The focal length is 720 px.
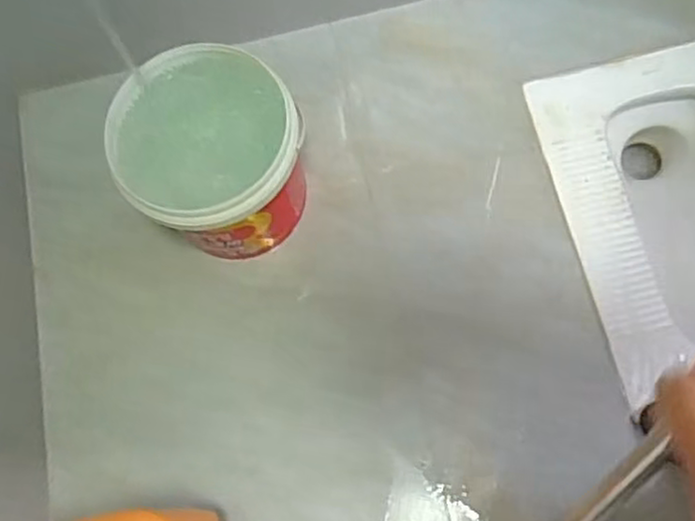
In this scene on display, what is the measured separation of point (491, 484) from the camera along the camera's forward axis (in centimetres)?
108.8

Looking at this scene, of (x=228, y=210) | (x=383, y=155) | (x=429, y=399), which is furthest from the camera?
(x=383, y=155)

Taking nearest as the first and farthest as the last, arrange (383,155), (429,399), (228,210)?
(228,210), (429,399), (383,155)

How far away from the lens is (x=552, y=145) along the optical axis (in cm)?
124.7

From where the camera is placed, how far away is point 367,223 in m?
1.235

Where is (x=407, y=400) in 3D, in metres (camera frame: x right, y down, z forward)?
(0.096, 0.223, 1.142)

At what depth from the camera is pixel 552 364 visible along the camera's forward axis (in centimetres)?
113.6

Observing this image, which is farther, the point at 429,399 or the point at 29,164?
the point at 29,164

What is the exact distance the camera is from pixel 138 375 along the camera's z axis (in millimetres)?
1182

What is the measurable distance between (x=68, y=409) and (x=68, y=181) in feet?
1.369

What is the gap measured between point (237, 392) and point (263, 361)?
65 mm

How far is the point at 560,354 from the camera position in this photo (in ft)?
3.735

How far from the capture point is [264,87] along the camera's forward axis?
3.383 feet

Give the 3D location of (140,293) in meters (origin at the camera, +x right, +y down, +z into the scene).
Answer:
(-0.362, 0.058, 1.250)

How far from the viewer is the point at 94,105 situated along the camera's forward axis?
1.314 m

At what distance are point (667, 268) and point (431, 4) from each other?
680 mm

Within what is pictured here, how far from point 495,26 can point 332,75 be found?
1.014 feet

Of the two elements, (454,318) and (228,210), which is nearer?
(228,210)

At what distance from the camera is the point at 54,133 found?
4.313 ft

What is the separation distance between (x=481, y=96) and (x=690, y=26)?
40.3 cm

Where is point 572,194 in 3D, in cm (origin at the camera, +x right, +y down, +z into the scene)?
(38.3, -11.2, 121.9)

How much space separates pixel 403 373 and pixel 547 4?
0.723 m

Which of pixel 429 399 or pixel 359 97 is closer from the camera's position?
pixel 429 399
